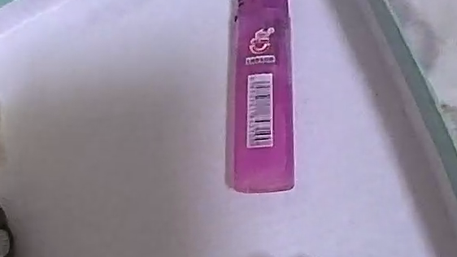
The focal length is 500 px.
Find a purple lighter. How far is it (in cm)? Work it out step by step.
Pixel: (263, 28)
Endpoints: (233, 87), (291, 86)
Size in the image = sqrt((291 - 233)^2 + (87 - 86)^2) = 58 px
True size: about 1.9 cm
Distance = focal length * true size / size in the image = 500 * 1.9 / 58 = 16.4 cm
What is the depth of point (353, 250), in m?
0.154
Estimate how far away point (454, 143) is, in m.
0.130
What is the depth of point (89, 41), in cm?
19.2
